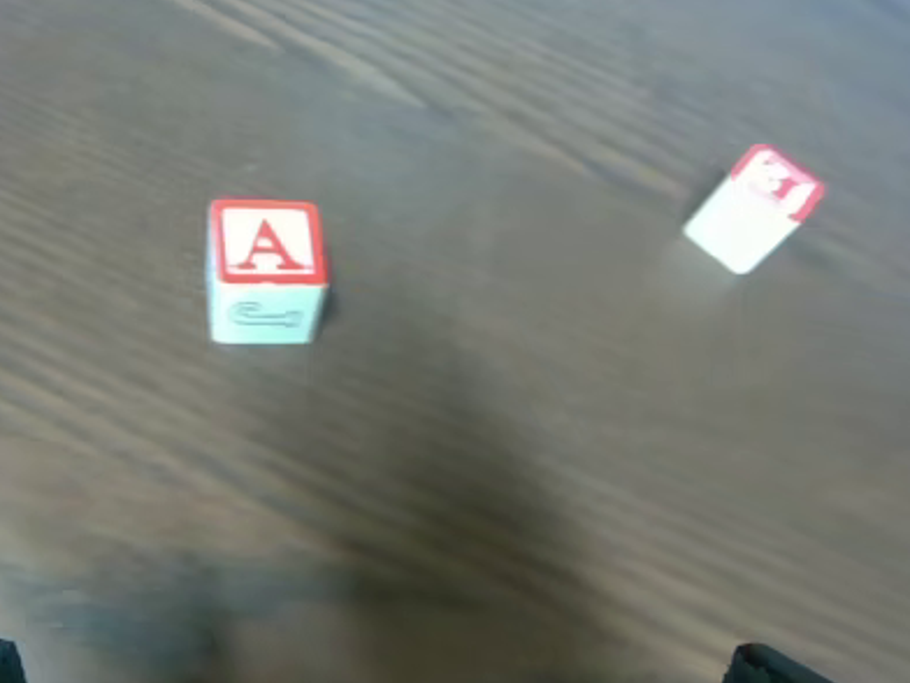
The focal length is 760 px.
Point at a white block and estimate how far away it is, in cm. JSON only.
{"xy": [263, 242], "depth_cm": 20.9}
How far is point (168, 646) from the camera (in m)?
0.18
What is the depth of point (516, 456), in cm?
23.1
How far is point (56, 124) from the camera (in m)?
0.25
